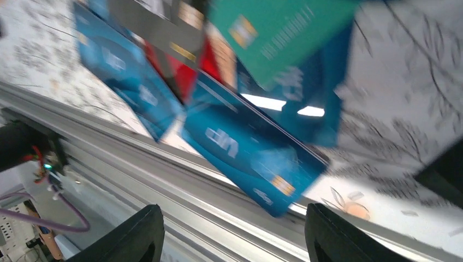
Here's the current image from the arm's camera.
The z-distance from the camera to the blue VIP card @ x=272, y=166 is 13.0 cm.
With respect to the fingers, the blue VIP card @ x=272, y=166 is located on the right.
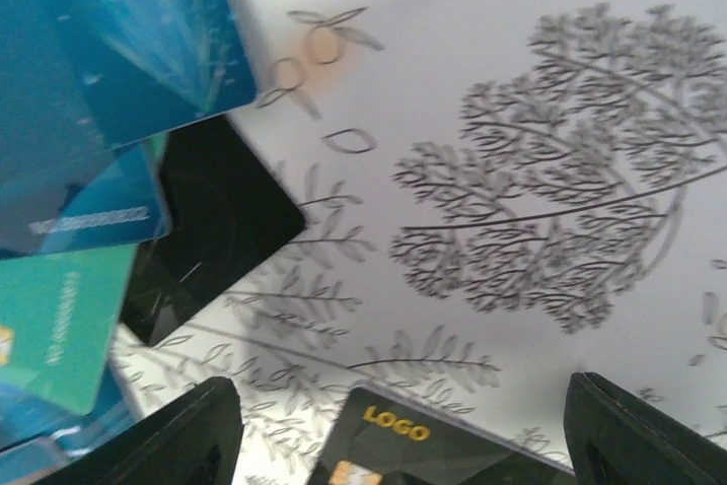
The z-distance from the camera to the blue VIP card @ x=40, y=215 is 9.3 cm.
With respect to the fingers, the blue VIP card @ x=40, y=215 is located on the left.
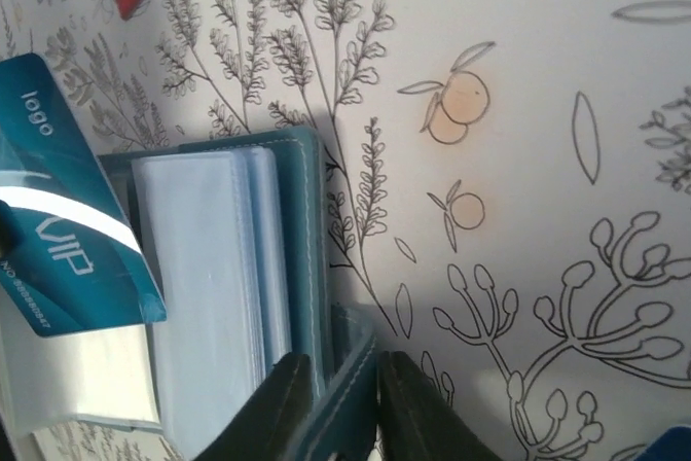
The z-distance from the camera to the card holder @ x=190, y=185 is 11.4 cm.
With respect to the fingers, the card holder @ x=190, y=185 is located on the left.
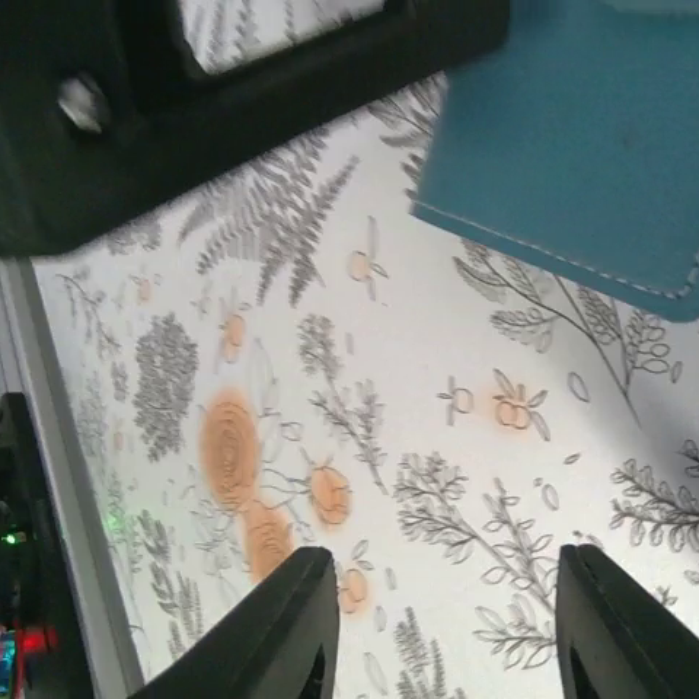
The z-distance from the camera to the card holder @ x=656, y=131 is 9.3 cm.
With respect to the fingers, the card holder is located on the right.
